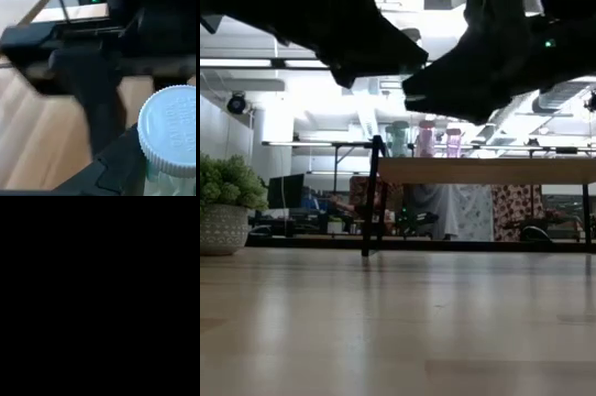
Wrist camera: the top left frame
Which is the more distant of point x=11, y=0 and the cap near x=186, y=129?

Point x=11, y=0, it's more distant.

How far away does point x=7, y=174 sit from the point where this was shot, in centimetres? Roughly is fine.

Its depth is about 37 centimetres.

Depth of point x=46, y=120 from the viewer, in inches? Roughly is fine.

Point x=46, y=120 sits about 17 inches away.

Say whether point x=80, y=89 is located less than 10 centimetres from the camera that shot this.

no

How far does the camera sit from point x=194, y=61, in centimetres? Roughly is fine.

Roughly 14 centimetres from the viewpoint.

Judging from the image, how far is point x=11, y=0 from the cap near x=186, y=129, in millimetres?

Estimated: 391 millimetres.

